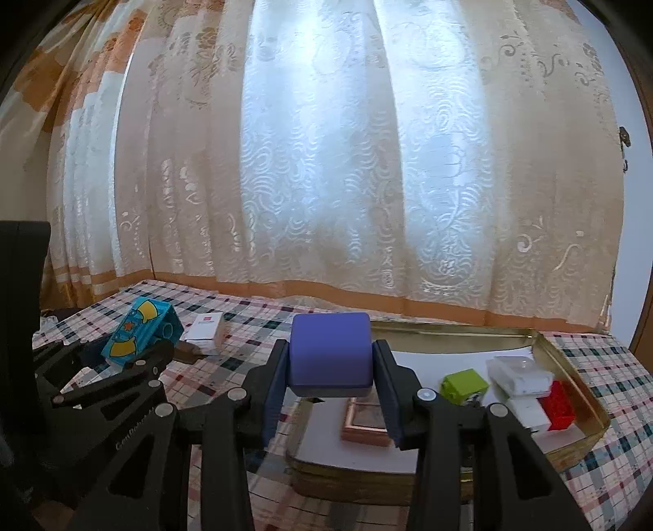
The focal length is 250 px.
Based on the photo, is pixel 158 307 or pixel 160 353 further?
pixel 158 307

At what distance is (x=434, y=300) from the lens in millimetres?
391

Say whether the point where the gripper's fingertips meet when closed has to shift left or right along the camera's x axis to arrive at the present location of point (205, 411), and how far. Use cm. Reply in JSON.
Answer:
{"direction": "left", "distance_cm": 4.2}

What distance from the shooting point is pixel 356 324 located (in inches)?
4.67

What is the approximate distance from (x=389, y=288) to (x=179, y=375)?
334 mm

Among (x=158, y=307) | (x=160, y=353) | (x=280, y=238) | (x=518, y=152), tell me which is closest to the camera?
(x=160, y=353)

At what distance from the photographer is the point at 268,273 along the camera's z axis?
0.45m

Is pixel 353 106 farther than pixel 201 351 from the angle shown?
Yes

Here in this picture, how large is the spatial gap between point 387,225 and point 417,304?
144 millimetres

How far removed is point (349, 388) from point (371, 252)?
306 millimetres

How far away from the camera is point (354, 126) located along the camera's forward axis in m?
0.32

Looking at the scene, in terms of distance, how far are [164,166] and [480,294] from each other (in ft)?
2.22

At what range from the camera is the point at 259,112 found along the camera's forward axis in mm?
336

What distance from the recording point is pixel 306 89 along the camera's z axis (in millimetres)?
350

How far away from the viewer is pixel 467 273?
353mm

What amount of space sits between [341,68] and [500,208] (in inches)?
13.36

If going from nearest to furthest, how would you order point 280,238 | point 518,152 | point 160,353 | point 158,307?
point 160,353, point 158,307, point 518,152, point 280,238

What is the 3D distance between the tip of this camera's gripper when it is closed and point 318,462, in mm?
108

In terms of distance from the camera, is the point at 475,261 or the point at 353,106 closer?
the point at 353,106

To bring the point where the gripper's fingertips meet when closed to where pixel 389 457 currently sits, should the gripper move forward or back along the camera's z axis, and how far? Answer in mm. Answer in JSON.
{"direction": "forward", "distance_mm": 31}

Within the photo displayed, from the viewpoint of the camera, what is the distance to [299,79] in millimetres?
339

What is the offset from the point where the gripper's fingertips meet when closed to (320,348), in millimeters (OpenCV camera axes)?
(-5, -6, -17)

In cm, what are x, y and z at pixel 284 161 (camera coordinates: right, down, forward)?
(-7.6, -20.4, 38.7)

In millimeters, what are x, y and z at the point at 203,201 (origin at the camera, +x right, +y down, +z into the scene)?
(-256, -163, 444)

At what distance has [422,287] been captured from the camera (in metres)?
0.39

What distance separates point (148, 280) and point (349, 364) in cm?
65.1

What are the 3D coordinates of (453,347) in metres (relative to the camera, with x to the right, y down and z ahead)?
(0.160, 0.085, 0.288)
